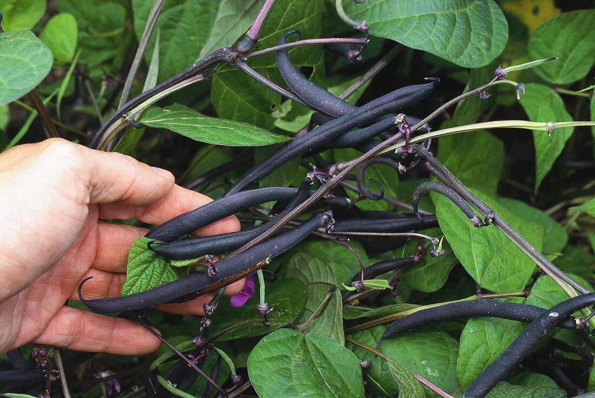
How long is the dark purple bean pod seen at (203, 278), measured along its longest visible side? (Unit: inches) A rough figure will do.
Around 5 inches
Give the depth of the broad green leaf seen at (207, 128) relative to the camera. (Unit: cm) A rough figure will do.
Around 38 centimetres
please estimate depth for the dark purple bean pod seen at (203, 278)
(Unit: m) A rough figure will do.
Around 0.37 metres
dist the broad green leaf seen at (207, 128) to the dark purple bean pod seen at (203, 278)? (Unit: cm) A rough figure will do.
Around 8 centimetres
